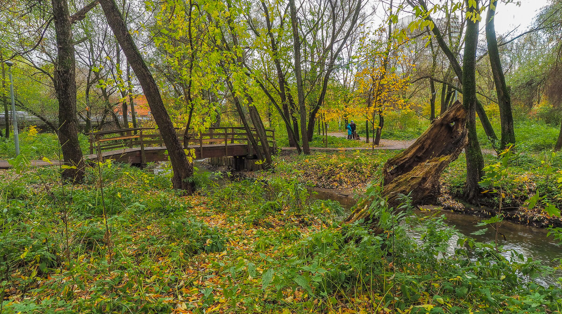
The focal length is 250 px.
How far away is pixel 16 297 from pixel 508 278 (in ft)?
14.7

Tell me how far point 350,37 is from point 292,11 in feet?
21.4

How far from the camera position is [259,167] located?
13953 millimetres

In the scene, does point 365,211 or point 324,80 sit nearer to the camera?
point 365,211

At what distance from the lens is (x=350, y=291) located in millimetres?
2422

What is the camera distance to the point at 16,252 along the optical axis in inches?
98.8

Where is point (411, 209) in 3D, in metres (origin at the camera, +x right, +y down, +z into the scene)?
(1.43, 0.58, 2.69)

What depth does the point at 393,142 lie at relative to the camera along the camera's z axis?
19531 millimetres

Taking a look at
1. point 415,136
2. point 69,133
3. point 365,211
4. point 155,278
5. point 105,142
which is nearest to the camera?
point 155,278

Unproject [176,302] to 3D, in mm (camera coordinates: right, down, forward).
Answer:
(-950, 1318, 2234)

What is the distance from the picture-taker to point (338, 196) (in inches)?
351

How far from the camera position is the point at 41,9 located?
6953mm

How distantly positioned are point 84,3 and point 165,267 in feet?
46.2

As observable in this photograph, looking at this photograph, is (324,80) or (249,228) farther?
(324,80)

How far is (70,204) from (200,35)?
4622 mm

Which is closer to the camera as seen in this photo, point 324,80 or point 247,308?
point 247,308

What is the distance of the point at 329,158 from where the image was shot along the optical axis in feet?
38.0

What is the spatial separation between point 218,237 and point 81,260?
155 centimetres

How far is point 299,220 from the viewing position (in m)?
5.02

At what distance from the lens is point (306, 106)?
17656mm

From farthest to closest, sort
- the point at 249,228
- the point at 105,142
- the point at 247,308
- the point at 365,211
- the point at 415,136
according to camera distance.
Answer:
1. the point at 415,136
2. the point at 105,142
3. the point at 249,228
4. the point at 365,211
5. the point at 247,308

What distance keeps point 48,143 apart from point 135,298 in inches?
567

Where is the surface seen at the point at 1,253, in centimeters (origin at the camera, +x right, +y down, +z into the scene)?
(-273, 95, 241)
